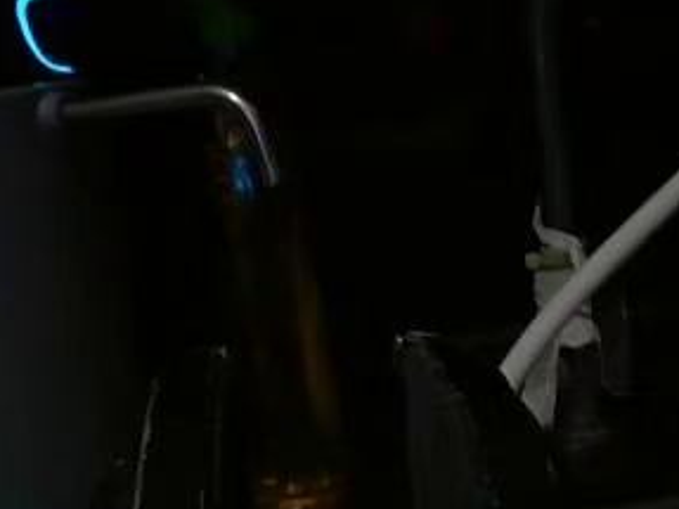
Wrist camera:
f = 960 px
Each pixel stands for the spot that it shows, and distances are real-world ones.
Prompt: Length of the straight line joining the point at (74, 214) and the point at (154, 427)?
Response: 34.3 centimetres.

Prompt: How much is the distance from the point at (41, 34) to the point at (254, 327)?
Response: 20.0 centimetres.

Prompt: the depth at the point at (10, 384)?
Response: 40.8 centimetres.

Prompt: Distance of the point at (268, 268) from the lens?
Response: 48.5 centimetres.

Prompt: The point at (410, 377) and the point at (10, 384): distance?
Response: 33.9 centimetres.

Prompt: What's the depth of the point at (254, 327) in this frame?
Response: 49.4 centimetres.

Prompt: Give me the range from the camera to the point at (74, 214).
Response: 41.2 centimetres.

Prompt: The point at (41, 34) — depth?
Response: 51.3 centimetres.

